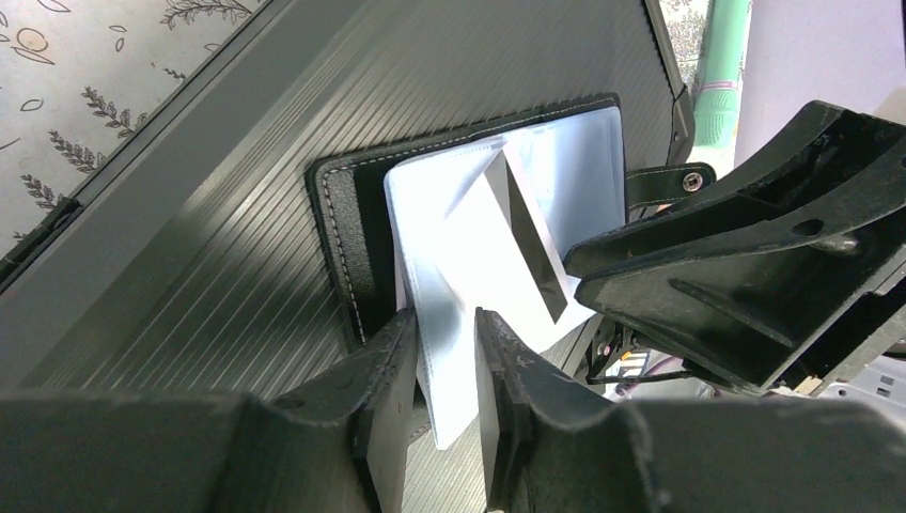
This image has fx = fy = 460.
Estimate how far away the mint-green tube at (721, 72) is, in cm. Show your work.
Actual size ~ 3.8 cm
Edges: (702, 71), (738, 74)
Size in pixels = sqrt((738 - 702)**2 + (74 - 71)**2) = 36 px
Distance from the camera = focal length * actual size / size in pixels = 460 * 3.8 / 36 = 48.6 cm
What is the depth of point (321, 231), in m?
0.13
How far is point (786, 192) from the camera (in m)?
0.18
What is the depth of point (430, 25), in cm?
14.5
